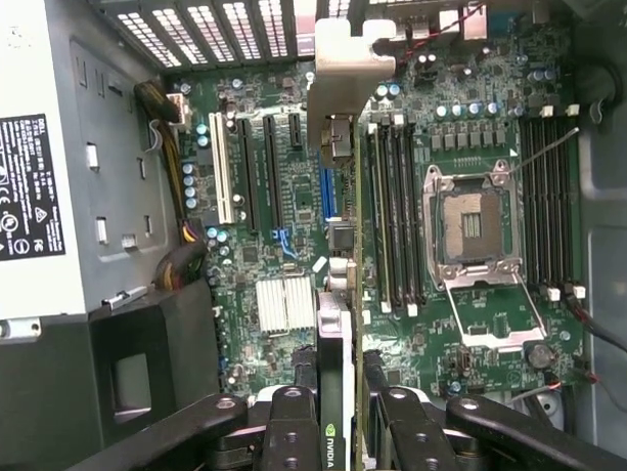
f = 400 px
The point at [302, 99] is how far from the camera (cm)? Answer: 32.4 cm
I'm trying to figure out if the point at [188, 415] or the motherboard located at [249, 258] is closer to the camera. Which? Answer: the point at [188, 415]
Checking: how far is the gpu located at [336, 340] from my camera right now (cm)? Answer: 12.9 cm
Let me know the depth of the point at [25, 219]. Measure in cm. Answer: 18.3 cm
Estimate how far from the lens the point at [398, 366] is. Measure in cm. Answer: 33.5 cm
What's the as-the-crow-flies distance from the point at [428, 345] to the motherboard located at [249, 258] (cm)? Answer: 16.6 cm
